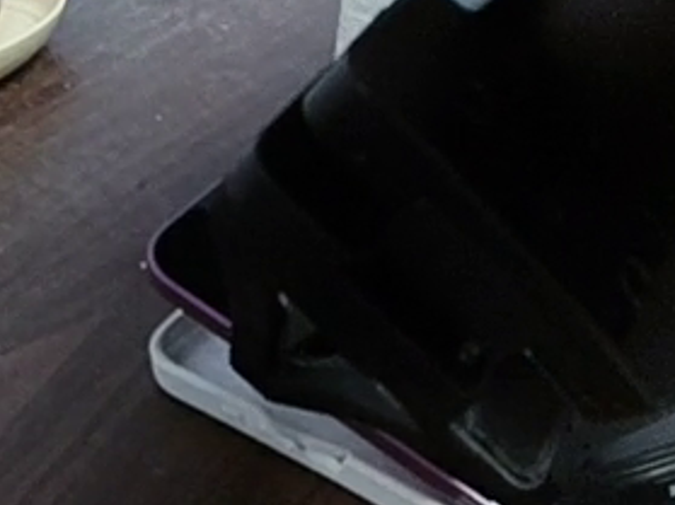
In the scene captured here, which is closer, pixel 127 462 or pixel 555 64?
pixel 555 64

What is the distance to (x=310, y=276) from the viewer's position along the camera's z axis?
11.7 centimetres

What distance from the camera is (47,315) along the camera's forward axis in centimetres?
24.3

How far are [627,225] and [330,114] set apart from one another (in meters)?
0.046

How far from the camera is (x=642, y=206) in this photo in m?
0.116

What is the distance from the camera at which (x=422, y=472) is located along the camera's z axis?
183 millimetres

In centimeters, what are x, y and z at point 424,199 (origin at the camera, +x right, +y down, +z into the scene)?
(1.1, -0.7, 10.7)

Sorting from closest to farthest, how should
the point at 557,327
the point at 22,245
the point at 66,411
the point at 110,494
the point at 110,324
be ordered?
1. the point at 557,327
2. the point at 110,494
3. the point at 66,411
4. the point at 110,324
5. the point at 22,245

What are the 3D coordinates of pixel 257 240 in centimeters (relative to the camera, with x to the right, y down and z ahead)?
(-1.1, -0.2, 11.8)

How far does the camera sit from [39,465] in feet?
0.640

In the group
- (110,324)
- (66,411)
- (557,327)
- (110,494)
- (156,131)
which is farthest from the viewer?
(156,131)

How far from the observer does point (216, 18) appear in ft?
1.526

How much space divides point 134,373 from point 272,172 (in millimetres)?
129

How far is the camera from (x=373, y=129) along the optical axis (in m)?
0.103

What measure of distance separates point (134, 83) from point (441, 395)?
1.011 ft

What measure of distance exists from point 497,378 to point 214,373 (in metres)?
0.111

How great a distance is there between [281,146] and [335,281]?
0.021 metres

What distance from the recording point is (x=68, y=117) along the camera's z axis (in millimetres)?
357

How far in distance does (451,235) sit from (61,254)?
195mm

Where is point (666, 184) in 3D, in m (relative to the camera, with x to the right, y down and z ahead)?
(0.047, -0.011, 0.110)

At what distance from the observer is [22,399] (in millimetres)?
213

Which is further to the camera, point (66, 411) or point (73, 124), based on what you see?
point (73, 124)

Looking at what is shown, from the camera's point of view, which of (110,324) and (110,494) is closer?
(110,494)
